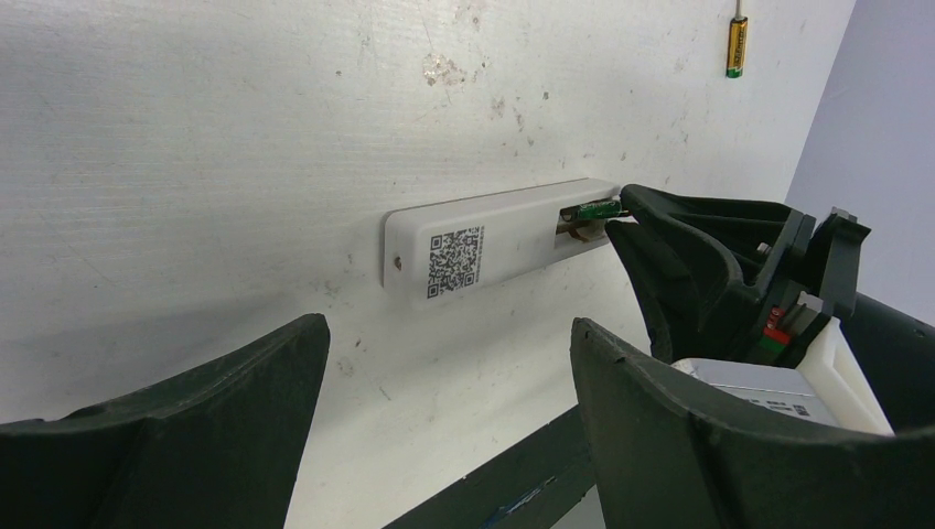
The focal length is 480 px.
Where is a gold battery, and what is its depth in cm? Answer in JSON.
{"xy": [738, 24], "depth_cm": 34.0}
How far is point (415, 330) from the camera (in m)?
0.216
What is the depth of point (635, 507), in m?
0.092
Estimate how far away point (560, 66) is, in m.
0.226
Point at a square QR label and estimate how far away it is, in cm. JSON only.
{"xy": [455, 248], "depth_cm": 18.5}
